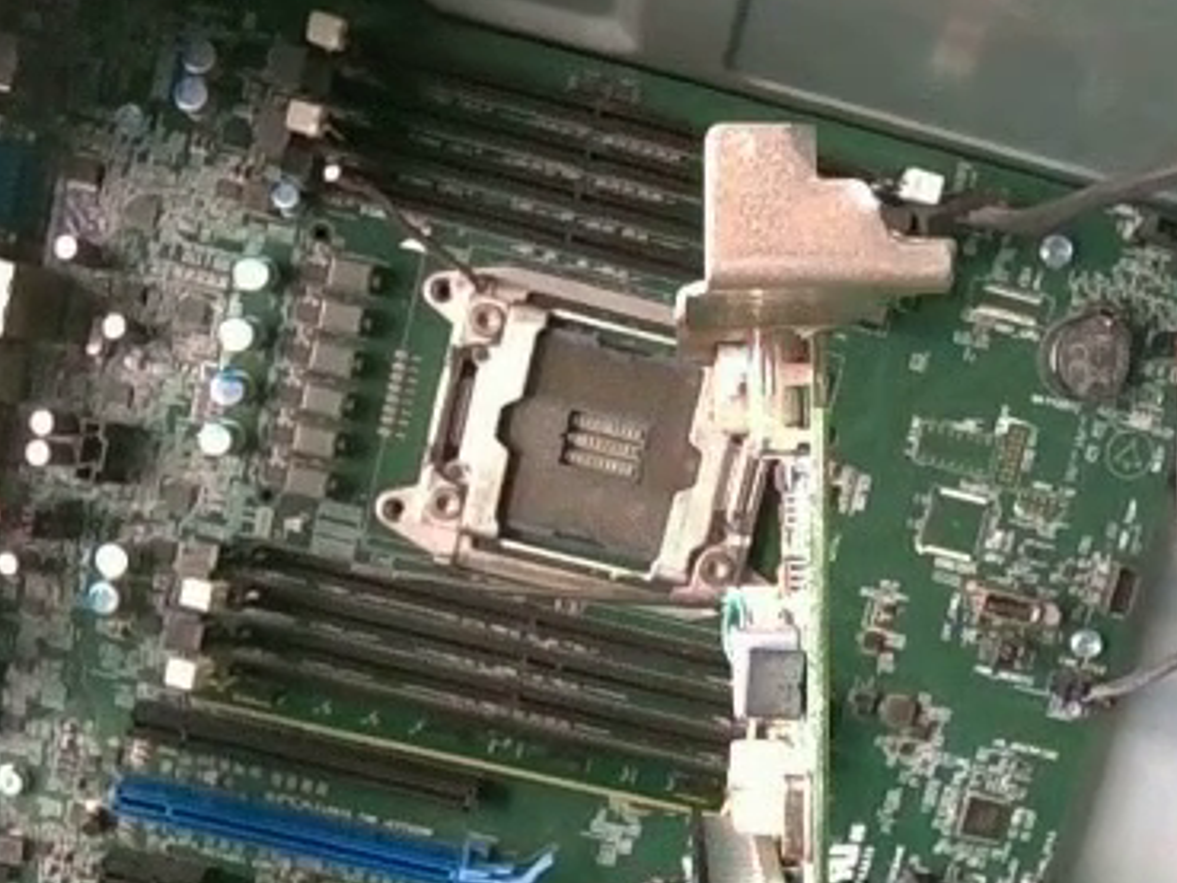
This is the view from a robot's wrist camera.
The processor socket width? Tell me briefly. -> My estimate is 84 millimetres.
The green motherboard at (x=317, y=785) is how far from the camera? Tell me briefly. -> Approximately 325 millimetres.
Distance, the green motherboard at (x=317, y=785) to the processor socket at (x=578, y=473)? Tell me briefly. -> It comes to 106 millimetres.
